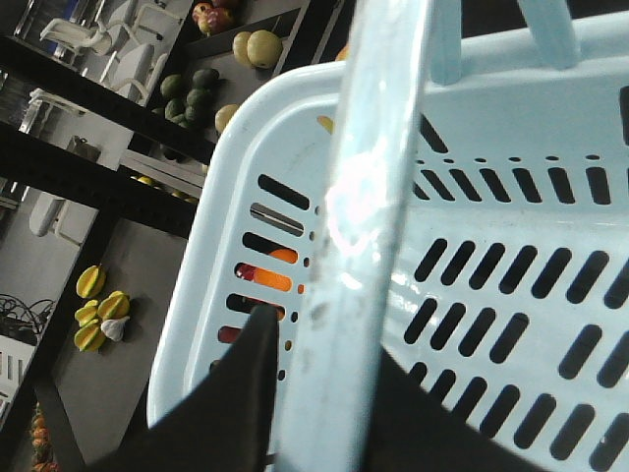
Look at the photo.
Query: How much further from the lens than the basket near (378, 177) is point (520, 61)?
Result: 10.3 cm
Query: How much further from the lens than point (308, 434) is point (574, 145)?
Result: 14.4 cm
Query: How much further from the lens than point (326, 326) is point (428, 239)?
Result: 25.4 cm
